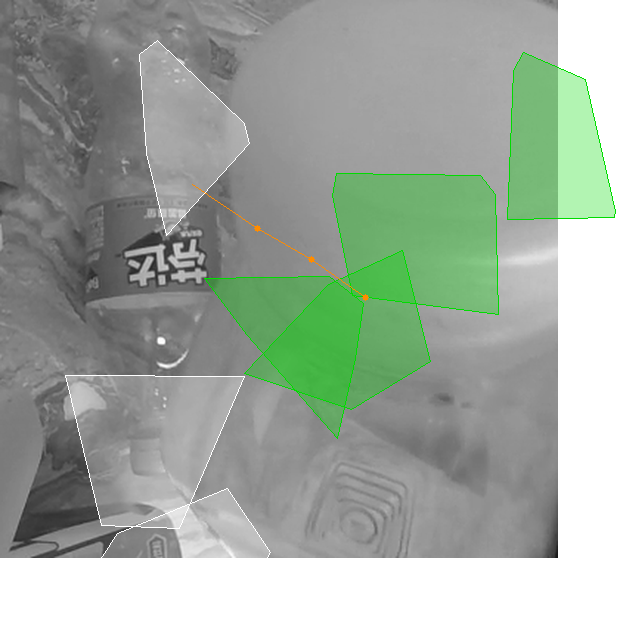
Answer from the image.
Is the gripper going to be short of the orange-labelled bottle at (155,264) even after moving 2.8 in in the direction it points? Yes
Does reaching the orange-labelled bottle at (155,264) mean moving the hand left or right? Left
